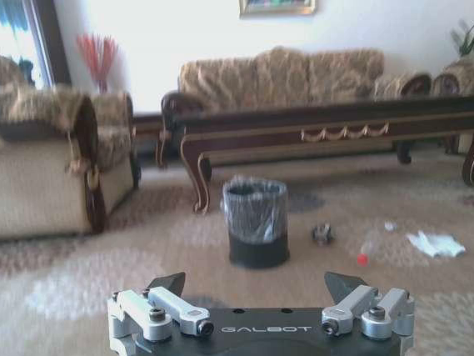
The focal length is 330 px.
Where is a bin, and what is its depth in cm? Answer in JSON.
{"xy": [256, 223], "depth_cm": 107.9}
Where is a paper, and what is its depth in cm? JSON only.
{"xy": [436, 243], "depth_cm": 118.4}
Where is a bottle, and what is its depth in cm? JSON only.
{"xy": [368, 247], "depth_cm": 114.3}
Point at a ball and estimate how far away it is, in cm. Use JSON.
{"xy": [322, 234], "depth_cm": 126.2}
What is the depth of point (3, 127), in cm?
120.9
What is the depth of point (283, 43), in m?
3.425
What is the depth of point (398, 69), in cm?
354.4
